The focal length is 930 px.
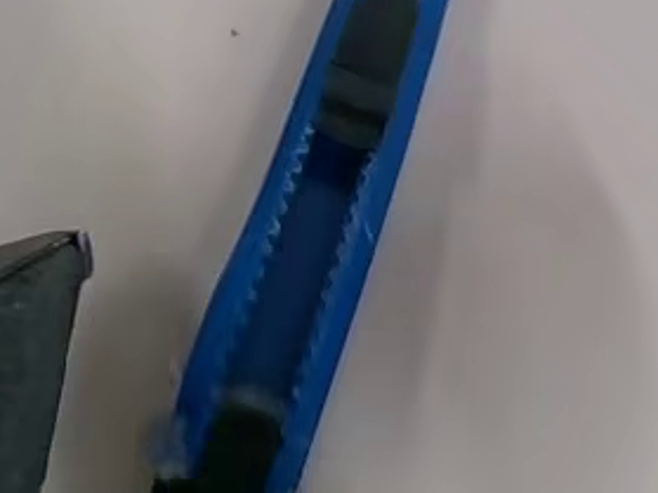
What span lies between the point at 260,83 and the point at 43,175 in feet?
0.104

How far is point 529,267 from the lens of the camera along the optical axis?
12.5 centimetres

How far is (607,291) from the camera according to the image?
0.409 feet

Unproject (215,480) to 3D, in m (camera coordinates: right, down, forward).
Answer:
(-0.012, 0.025, 0.102)

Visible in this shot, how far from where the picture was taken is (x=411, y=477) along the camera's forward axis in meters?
0.114

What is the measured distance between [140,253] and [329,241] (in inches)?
0.93

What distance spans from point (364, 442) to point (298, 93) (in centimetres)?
4.7

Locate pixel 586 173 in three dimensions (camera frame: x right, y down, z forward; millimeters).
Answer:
(37, -11, 133)

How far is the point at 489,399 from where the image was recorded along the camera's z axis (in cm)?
11.8

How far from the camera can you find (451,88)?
0.443 ft

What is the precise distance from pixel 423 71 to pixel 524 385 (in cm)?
4.6

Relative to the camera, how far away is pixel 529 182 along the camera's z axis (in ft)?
0.427

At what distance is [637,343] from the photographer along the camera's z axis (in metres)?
0.122

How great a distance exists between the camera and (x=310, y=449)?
0.358 ft

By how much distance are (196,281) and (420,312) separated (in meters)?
0.029

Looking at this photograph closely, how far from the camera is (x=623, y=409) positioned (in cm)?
11.7

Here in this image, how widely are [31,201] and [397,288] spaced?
4.7 cm

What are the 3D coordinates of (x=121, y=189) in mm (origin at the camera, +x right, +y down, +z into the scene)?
(-26, -7, 121)
